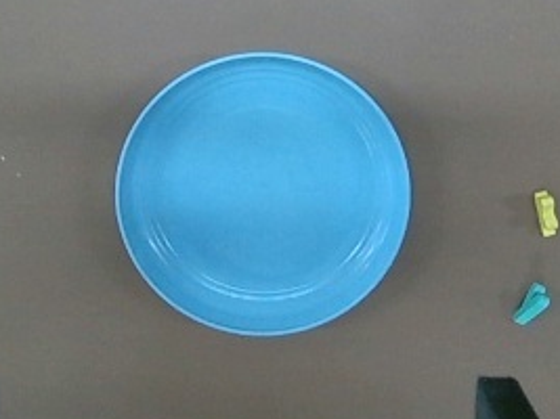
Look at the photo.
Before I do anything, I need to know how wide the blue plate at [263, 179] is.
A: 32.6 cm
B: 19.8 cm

B: 19.8 cm

